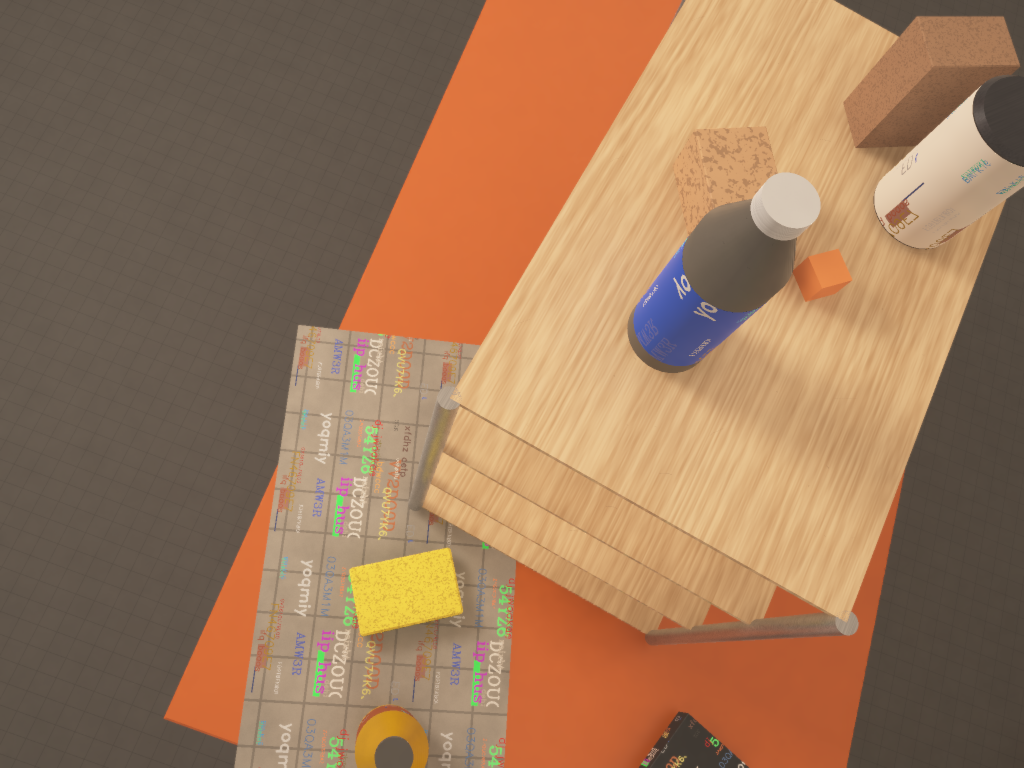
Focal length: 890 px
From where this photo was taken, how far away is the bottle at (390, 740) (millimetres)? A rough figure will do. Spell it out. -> six hundred ninety-seven millimetres
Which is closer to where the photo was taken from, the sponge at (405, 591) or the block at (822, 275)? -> the block
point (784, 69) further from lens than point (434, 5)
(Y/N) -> N
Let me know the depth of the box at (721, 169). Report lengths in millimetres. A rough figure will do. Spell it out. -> five hundred ninety millimetres
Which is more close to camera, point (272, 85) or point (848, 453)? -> point (848, 453)
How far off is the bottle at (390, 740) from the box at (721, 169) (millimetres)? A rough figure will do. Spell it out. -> four hundred ninety-three millimetres
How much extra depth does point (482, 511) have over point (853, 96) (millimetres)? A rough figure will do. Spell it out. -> one hundred forty-seven millimetres
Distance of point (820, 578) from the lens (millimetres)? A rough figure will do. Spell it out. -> five hundred sixty-seven millimetres
